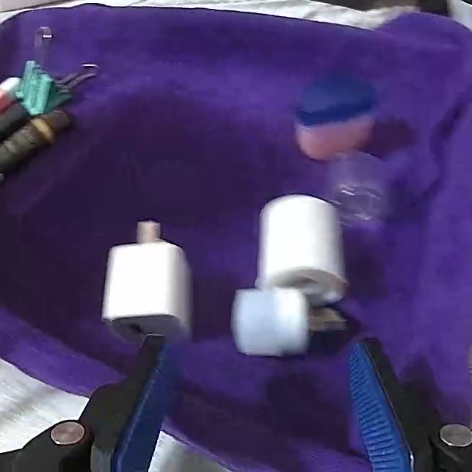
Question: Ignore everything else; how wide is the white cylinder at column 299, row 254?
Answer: 2.9 centimeters

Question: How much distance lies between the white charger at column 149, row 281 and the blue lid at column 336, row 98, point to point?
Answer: 10.9 centimeters

